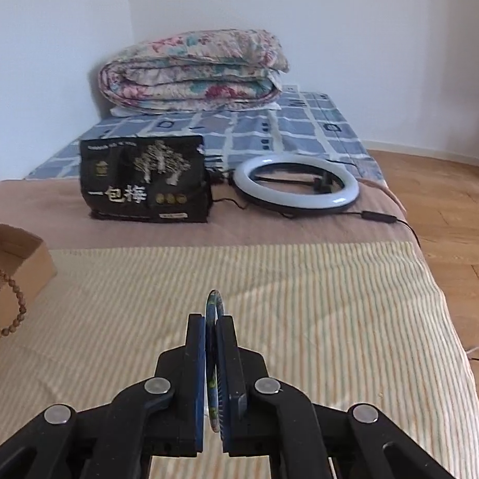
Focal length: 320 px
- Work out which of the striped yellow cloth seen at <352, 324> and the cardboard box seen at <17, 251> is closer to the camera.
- the striped yellow cloth
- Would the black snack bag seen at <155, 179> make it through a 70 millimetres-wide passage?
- no
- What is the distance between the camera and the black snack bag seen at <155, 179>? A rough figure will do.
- 532 millimetres
